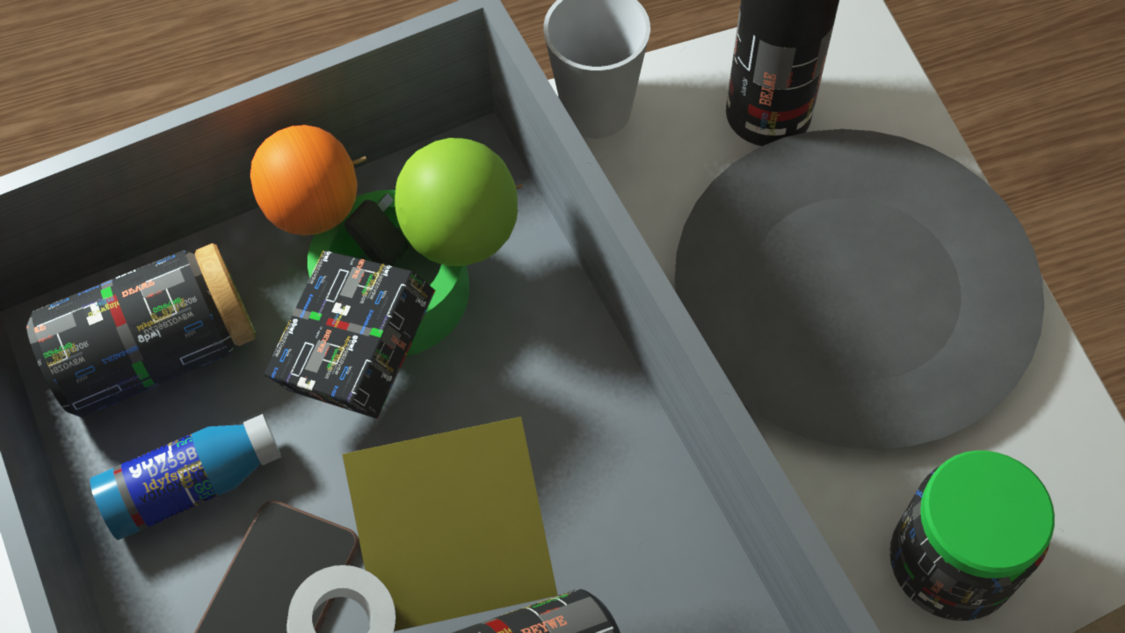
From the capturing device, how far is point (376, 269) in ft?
2.795

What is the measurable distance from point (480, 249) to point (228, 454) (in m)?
0.202

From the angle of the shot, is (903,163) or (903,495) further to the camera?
(903,163)

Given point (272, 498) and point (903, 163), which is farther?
point (903, 163)

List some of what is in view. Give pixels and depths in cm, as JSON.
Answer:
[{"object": "tile", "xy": [452, 522], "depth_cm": 77.7}, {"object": "cup", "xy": [597, 46], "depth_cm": 100.4}]

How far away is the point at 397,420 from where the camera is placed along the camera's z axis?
0.910 metres

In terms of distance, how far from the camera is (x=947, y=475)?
78.7cm

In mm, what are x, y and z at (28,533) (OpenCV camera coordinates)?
(-294, 119, 761)

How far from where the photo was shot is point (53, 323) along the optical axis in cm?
86.4

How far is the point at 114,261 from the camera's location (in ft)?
3.167

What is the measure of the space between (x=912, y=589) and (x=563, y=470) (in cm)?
22.7

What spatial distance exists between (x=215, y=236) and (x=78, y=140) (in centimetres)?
98.0

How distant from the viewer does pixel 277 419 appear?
2.991ft

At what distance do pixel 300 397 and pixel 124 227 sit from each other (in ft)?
0.556

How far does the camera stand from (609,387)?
3.012 ft

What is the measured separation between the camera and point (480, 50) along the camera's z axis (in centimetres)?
95.7

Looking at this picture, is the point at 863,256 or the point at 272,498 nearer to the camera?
the point at 272,498

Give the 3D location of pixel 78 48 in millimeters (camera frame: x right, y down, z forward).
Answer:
(-673, -372, 1926)
